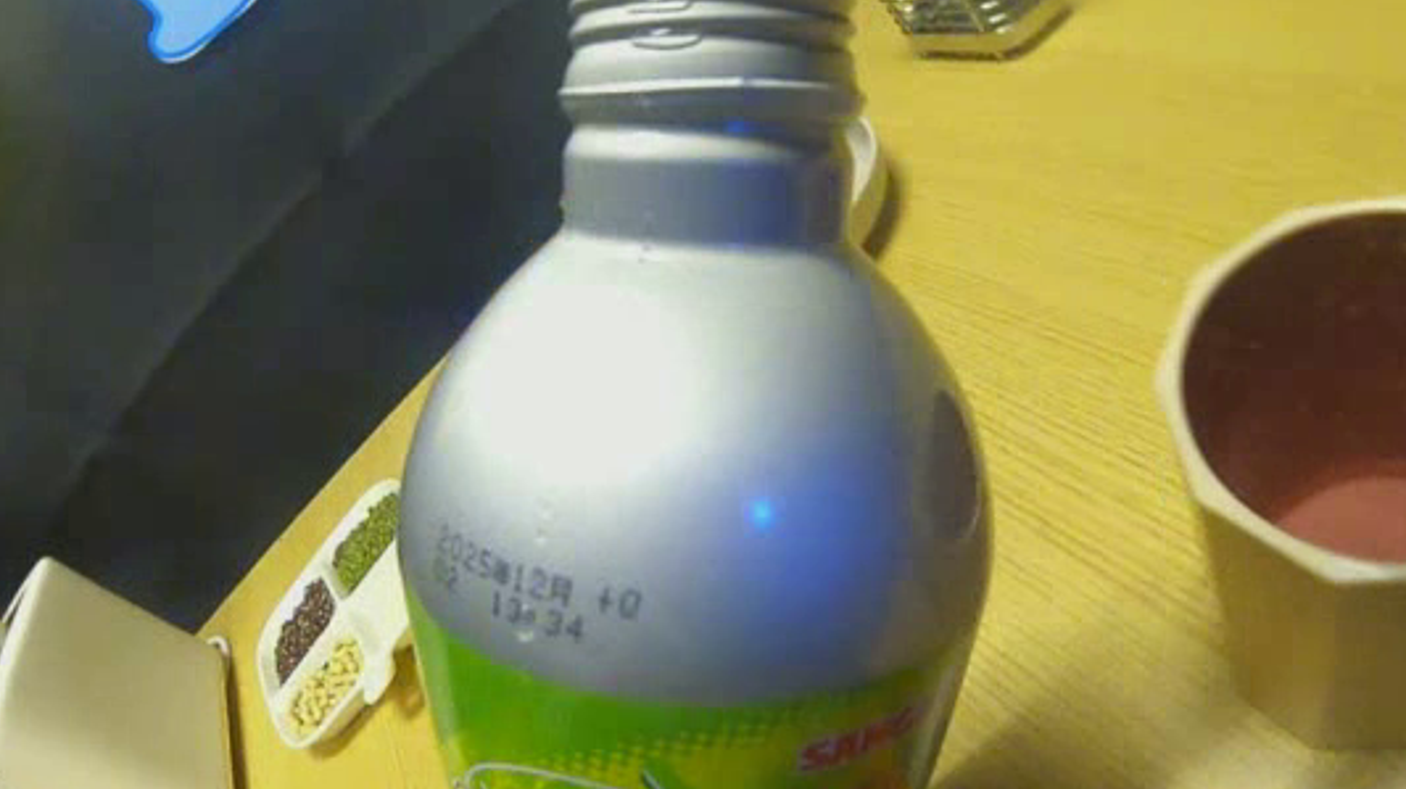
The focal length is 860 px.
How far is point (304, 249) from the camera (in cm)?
60.7
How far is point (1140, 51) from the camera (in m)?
0.373
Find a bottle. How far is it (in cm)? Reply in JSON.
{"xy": [689, 476], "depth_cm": 7.2}
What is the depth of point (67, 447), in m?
0.560
